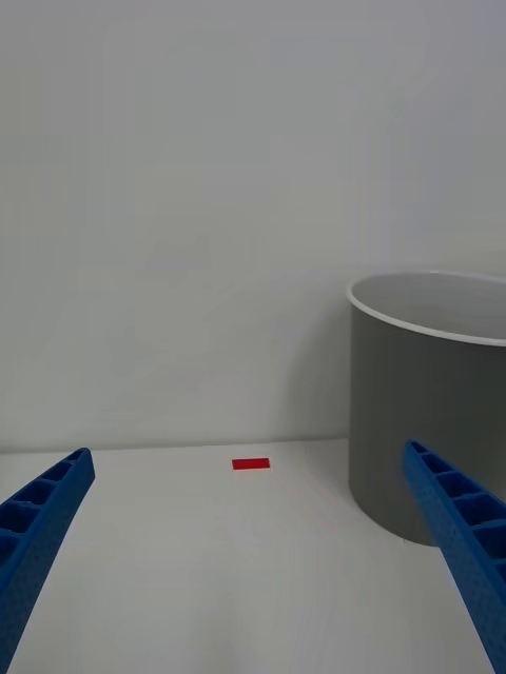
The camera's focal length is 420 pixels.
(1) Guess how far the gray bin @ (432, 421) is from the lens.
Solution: The camera is 34.1 cm from the gray bin @ (432, 421).
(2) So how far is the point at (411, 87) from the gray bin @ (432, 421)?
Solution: 32.6 cm
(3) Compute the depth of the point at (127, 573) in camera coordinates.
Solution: 37.0 cm from the camera.
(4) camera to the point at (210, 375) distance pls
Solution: Its depth is about 50.5 cm.
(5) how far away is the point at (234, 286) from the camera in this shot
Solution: It's 46.6 cm away.
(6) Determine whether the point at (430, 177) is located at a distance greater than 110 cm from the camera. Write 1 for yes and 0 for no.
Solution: 0
